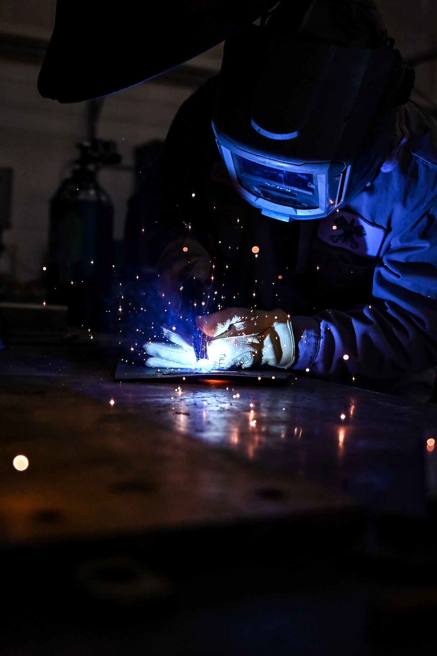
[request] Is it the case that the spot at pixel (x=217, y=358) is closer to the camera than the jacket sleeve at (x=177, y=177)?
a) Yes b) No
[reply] a
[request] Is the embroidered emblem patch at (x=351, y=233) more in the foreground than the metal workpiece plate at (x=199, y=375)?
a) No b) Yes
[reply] a
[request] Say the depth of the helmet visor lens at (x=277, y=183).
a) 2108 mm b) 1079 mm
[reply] b
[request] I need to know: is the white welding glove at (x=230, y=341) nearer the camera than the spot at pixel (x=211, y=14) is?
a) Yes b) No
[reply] b
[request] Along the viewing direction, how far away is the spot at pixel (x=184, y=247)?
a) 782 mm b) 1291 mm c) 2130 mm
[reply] b
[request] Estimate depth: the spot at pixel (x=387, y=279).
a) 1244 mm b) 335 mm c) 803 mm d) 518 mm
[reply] a
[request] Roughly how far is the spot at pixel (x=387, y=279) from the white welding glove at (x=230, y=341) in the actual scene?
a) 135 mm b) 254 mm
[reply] b
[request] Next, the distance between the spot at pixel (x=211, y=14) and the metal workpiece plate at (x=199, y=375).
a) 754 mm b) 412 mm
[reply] b
